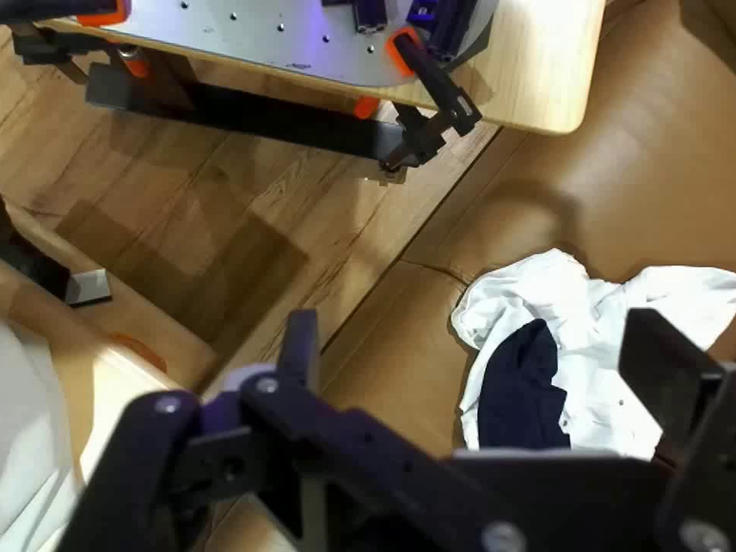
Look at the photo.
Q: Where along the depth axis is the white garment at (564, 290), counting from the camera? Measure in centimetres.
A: about 80.8 cm
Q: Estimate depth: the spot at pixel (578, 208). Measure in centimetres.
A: about 84.5 cm
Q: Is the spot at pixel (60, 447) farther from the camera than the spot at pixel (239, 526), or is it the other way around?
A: the spot at pixel (239, 526)
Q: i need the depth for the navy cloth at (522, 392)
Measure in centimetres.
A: about 74.5 cm
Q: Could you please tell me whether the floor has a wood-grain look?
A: Yes, it does.
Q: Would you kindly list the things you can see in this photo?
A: I can see white and navy fabric on a brown leather-like surface, a wood-grain floor, a light wooden tabletop with a metal plate and orange and black clamps, and dark gripper parts in the foreground.
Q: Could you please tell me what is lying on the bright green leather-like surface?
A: The surface is actually brown; white and navy fabric lies on it.
